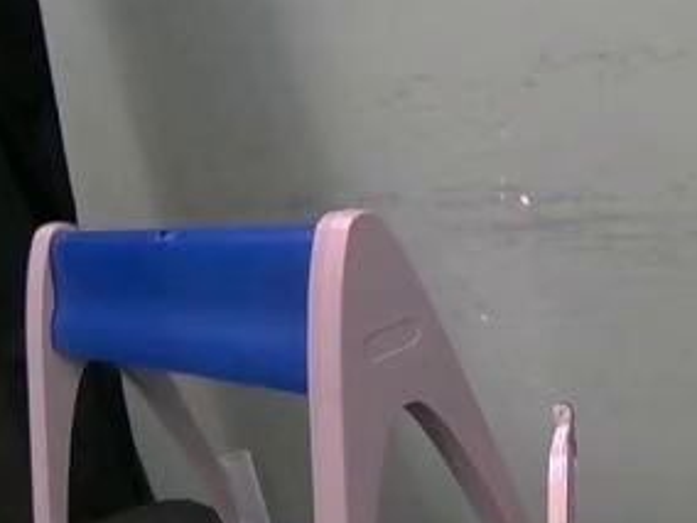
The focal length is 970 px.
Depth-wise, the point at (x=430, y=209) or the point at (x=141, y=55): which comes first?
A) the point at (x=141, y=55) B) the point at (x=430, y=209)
B) the point at (x=430, y=209)
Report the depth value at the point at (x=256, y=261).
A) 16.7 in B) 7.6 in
A) 16.7 in
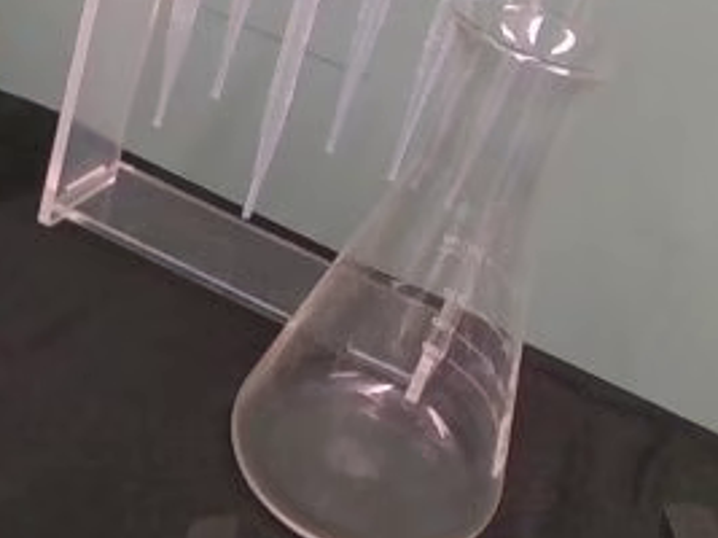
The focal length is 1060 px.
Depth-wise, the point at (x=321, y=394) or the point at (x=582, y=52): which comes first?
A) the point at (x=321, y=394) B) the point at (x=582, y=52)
B) the point at (x=582, y=52)
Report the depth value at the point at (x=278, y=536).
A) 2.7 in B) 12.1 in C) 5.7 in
B) 12.1 in
